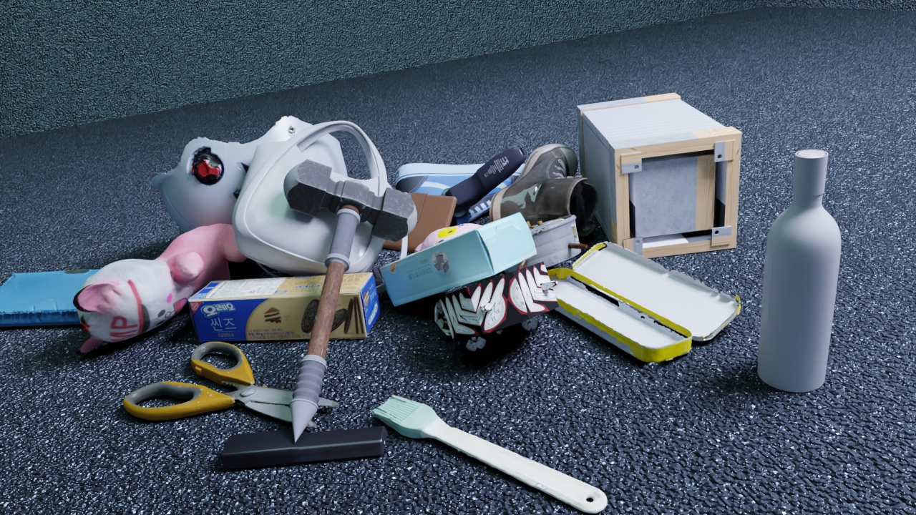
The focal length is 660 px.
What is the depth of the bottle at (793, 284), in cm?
52.2
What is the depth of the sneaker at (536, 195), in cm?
91.8
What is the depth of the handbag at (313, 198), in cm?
82.1
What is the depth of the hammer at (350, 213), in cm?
65.3
